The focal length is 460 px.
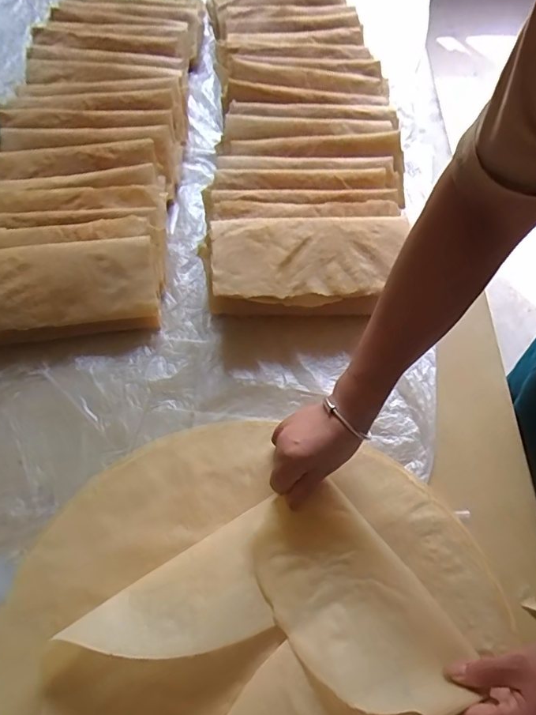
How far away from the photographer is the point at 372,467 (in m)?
0.53

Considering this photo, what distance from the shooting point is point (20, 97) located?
0.85 meters

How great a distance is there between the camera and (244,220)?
2.144 feet

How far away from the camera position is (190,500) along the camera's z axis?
0.52 m

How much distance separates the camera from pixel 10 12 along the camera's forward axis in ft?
3.89

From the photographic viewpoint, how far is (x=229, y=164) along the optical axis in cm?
73.9

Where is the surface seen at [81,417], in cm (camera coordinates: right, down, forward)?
(-23.2, 8.0, 57.9)

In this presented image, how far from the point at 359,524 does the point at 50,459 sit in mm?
372

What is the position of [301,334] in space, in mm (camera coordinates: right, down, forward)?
(47, -25, 639)

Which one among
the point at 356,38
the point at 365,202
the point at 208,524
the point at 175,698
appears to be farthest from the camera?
the point at 356,38

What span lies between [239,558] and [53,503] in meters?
0.23

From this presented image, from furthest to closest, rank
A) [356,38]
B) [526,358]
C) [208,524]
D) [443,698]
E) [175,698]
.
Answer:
1. [356,38]
2. [526,358]
3. [208,524]
4. [175,698]
5. [443,698]

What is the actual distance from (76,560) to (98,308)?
31.7 cm

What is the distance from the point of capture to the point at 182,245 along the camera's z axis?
2.425 ft

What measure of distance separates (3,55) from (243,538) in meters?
1.15

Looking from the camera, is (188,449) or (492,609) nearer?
(492,609)

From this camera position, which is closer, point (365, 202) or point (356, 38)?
point (365, 202)

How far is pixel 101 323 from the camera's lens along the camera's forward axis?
63.9 centimetres

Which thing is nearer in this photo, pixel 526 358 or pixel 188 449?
pixel 188 449

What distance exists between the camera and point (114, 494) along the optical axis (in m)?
0.52

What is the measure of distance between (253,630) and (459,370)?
1.275 feet

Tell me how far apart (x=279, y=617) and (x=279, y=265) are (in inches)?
16.52

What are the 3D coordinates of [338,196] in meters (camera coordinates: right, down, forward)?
(0.103, -0.223, 0.701)
